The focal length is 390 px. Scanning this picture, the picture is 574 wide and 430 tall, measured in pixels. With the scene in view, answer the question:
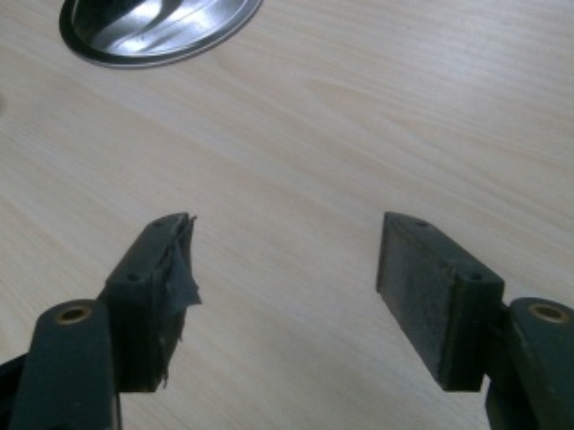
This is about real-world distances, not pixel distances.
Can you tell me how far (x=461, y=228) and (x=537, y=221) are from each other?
32 mm

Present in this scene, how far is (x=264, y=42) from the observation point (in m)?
0.237

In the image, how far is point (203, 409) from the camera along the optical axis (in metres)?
0.148

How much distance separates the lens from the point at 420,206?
0.184m

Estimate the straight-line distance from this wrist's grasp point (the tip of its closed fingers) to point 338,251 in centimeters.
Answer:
6.8

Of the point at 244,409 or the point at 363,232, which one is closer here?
the point at 244,409

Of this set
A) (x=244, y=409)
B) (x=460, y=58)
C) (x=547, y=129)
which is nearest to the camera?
(x=244, y=409)

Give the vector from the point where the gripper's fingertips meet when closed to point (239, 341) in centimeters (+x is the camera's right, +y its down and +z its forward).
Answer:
(-1.8, 4.5, 4.6)

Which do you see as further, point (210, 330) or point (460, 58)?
point (460, 58)

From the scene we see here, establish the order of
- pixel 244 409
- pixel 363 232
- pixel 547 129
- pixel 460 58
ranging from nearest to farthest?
pixel 244 409
pixel 363 232
pixel 547 129
pixel 460 58

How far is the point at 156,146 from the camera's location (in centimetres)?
20.5

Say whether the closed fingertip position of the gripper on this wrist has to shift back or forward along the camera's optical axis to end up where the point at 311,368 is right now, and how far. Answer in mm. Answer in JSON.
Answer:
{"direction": "forward", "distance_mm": 41}

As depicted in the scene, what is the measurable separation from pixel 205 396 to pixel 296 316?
0.048m

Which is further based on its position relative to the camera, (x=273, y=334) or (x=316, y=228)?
(x=316, y=228)

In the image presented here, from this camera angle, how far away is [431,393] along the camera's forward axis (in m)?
0.149

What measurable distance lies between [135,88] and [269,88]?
0.264ft

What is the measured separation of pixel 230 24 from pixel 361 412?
8.76 inches

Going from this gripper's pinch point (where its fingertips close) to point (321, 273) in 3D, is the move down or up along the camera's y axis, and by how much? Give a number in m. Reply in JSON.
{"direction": "down", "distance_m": 0.019}

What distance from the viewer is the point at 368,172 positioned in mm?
193

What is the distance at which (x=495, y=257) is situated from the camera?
172 millimetres

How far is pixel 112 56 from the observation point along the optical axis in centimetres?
23.2

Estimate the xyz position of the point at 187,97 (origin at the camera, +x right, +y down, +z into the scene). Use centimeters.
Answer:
(-5.7, -6.7, 21.9)

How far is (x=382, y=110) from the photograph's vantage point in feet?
0.688

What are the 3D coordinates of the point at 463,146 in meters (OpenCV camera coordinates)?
(0.085, -0.034, 0.198)

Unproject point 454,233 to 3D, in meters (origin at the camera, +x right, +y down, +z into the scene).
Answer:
(0.073, 0.008, 0.177)

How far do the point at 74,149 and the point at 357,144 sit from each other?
6.03 inches

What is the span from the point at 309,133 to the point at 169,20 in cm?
12.0
